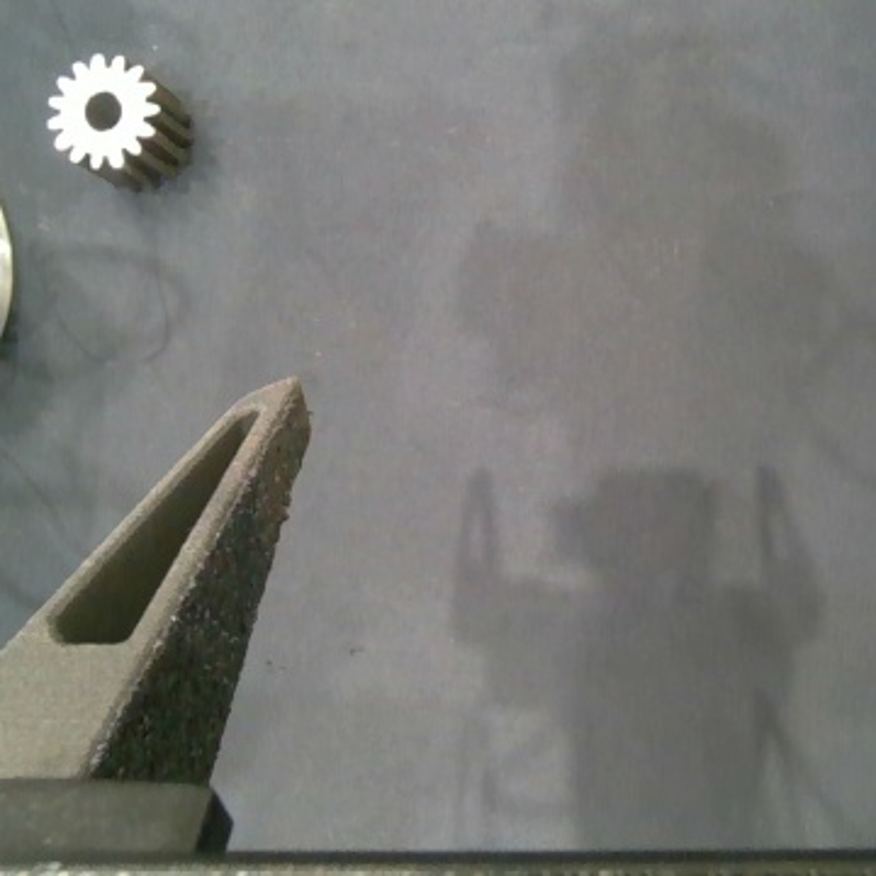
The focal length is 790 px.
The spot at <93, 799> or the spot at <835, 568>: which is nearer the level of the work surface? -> The spot at <835, 568>.
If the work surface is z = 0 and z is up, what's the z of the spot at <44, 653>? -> 0.220 metres.
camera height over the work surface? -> 0.293 metres.
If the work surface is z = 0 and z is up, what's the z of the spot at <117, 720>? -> 0.225 metres.
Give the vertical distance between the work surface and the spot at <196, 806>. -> 0.230 metres.
